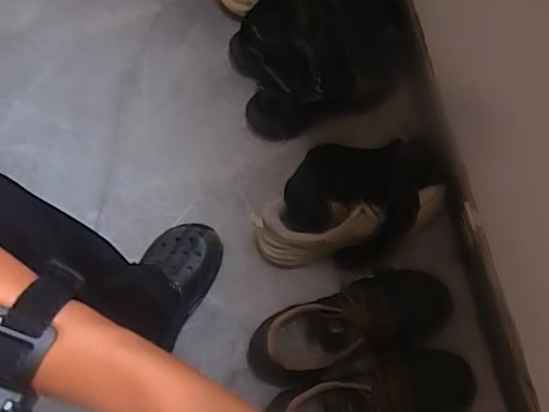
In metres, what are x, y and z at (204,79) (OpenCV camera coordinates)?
(-0.125, -0.235, 1.007)

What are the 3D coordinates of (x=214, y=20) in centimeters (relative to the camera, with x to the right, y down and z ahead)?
(-11.0, -35.4, 103.6)

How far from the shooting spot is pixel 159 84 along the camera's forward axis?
1.041m

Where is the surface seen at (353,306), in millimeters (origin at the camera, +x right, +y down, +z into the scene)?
(107, 135, 703)

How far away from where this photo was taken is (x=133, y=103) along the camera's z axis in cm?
104.7

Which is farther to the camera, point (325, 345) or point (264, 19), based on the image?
point (264, 19)

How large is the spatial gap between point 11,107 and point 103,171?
0.284 m

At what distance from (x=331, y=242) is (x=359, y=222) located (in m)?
0.055

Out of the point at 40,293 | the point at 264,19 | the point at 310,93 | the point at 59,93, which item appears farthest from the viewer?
the point at 59,93

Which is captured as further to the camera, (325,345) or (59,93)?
(59,93)

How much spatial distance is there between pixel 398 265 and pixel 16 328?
0.632 m

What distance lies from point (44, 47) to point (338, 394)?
90.8cm

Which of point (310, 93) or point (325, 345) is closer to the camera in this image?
point (325, 345)

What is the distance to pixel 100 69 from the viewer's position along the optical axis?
1.087 metres

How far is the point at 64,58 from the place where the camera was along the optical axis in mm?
1120

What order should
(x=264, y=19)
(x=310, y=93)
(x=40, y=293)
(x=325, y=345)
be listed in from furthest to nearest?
1. (x=264, y=19)
2. (x=310, y=93)
3. (x=325, y=345)
4. (x=40, y=293)

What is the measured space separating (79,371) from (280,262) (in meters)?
0.557

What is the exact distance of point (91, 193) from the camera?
3.278 ft

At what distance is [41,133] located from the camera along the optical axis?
108.3 cm

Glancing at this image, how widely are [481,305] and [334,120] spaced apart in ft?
1.286

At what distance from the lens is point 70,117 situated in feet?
3.448

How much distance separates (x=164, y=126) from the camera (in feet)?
3.290

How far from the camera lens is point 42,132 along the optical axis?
42.48 inches
